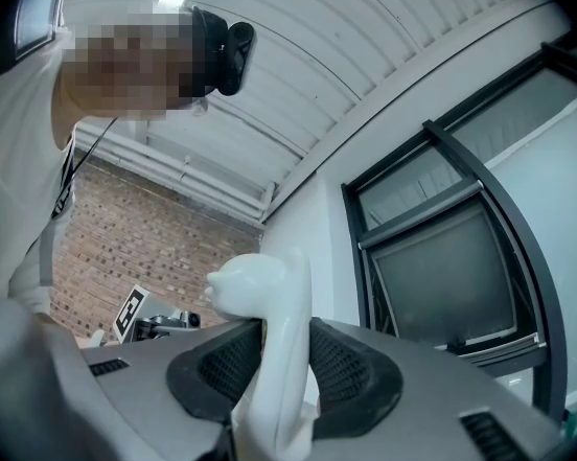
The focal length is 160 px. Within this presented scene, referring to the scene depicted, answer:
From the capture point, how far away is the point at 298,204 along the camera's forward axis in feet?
5.172

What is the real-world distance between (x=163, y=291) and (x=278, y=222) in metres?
1.392

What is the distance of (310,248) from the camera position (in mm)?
1103

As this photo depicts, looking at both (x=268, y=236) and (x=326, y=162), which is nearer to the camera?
(x=326, y=162)

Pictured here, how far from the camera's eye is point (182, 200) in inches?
66.66

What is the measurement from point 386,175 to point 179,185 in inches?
85.52

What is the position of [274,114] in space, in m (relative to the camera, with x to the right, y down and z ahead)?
(-0.131, -1.128, 1.350)

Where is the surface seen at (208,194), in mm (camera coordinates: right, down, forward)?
(-918, -418, 1690)

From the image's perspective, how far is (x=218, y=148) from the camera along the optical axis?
1660 mm

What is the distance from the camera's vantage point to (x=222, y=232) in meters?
1.816

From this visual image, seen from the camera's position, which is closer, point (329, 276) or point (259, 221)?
point (329, 276)

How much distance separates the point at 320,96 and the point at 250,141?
33.15 inches

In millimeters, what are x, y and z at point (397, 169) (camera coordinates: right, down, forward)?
(962, -545, 1203)

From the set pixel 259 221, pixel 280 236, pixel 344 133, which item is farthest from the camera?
pixel 259 221

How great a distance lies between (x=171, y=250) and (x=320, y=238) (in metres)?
1.457

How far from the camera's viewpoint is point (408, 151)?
109.6 centimetres

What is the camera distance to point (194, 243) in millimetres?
1566

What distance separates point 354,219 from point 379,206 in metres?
0.280

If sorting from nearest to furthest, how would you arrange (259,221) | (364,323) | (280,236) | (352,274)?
(364,323)
(352,274)
(280,236)
(259,221)

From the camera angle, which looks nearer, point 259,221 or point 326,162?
point 326,162

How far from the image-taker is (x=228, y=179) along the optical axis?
1.888 meters

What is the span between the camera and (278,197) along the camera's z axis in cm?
187.2

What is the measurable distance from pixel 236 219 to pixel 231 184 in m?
0.448
